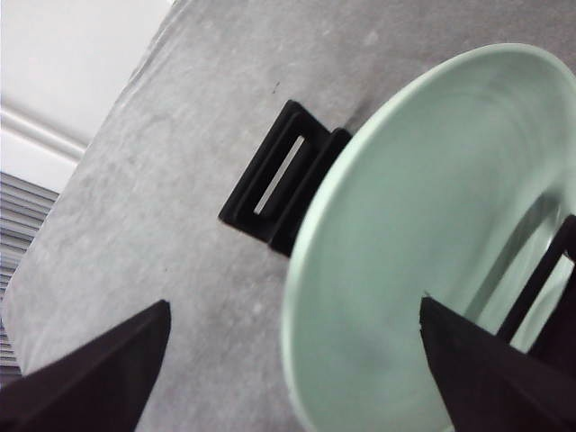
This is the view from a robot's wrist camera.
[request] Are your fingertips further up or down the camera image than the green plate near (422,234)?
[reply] Down
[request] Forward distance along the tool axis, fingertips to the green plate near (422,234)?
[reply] Roughly 7.6 cm
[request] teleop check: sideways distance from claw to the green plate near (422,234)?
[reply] 6.1 cm to the right
